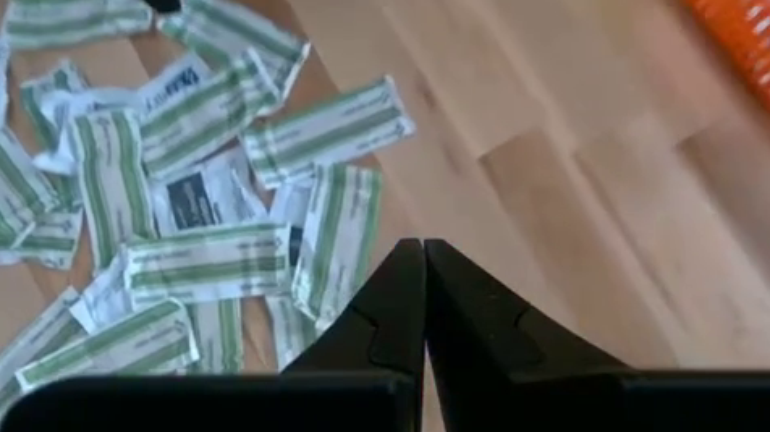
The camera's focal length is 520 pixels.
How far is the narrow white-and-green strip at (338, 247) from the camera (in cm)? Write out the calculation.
Actual size ≈ 3.3 cm
Endpoints: (304, 241), (369, 254)
Apparent size = √((369 − 304)² + (254 − 241)²) = 66 px
Depth = focal length × actual size ÷ apparent size = 520 × 3.3 ÷ 66 = 26.0 cm
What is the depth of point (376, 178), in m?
0.27
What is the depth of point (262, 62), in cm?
28.8
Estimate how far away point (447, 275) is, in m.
0.09
